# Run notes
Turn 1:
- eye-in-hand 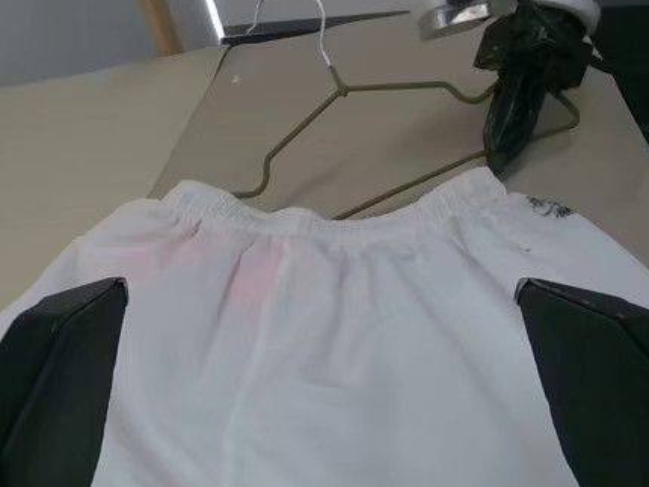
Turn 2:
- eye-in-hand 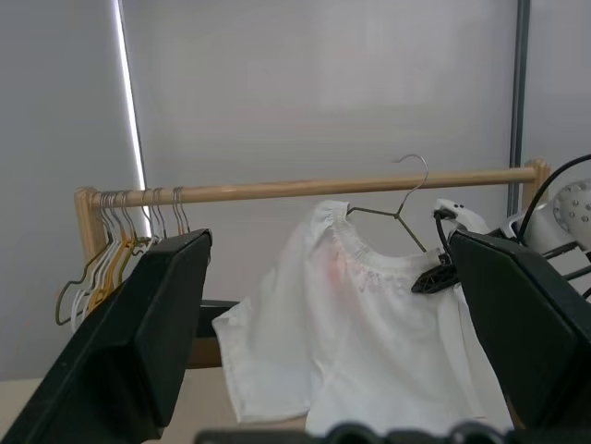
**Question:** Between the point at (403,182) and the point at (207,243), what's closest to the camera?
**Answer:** the point at (207,243)

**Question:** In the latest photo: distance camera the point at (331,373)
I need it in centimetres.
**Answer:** 49.7 cm

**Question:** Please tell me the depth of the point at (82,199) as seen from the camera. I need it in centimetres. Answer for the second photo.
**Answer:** 59.0 cm

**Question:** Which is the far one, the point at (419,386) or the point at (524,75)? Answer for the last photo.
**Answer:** the point at (524,75)

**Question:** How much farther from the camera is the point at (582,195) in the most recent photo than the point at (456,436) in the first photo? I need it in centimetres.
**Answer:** 4.9 cm

